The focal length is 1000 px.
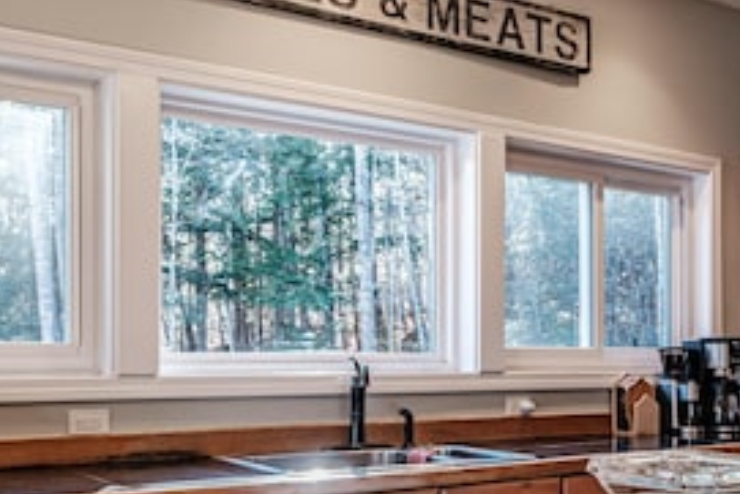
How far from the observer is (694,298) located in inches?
173

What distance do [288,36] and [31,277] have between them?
1.10m

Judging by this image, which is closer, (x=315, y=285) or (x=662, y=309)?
(x=315, y=285)

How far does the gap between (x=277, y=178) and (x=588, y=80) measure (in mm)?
1387

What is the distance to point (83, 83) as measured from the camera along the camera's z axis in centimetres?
308

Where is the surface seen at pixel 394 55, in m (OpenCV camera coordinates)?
(0.09, -0.65, 3.55)

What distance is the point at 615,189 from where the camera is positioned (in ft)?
14.2

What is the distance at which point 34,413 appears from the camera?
2.80 meters

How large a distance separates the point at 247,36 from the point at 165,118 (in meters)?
0.36

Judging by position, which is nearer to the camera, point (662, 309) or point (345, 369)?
point (345, 369)

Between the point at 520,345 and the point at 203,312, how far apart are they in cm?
133

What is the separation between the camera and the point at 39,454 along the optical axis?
2767 mm

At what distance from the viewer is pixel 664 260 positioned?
14.6 ft

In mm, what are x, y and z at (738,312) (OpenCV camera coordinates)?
(1674, 298, 4455)

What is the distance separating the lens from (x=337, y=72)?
3414 mm

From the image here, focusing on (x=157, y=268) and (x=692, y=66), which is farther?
(x=692, y=66)

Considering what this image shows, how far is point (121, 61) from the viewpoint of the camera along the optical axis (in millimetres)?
3018

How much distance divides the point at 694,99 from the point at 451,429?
1.92 m

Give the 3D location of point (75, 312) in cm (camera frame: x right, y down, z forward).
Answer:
(-87, 20, 301)

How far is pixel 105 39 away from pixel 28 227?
1.93 feet

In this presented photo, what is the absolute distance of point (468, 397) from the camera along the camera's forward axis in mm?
3622

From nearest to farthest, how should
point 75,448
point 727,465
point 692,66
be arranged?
point 727,465, point 75,448, point 692,66

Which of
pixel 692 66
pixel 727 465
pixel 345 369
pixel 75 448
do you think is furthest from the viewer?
pixel 692 66
